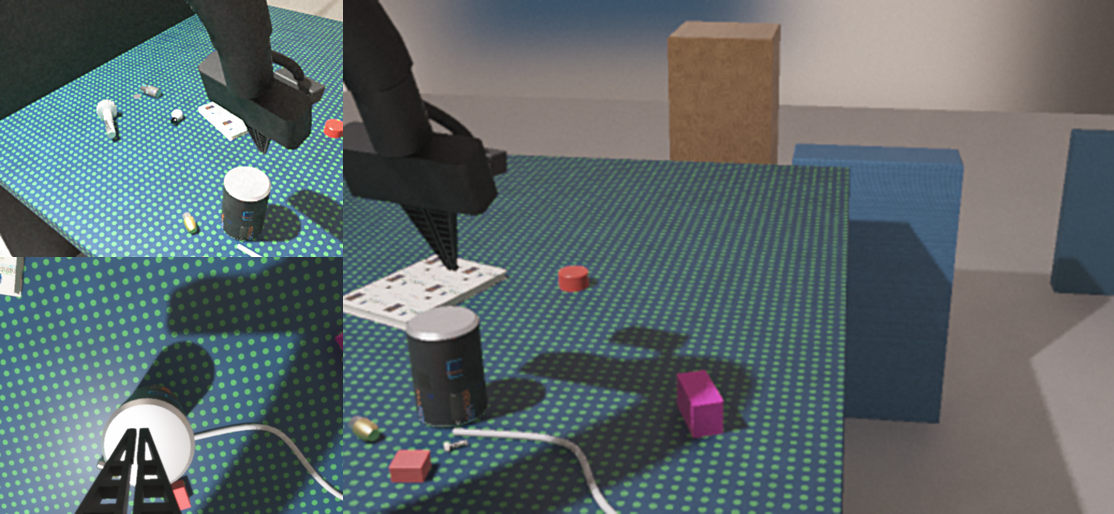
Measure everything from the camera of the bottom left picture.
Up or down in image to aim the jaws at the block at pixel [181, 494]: down
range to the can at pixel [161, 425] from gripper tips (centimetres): 4.8
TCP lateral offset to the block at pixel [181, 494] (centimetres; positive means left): -4.3
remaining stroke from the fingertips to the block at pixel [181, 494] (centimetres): 7.8
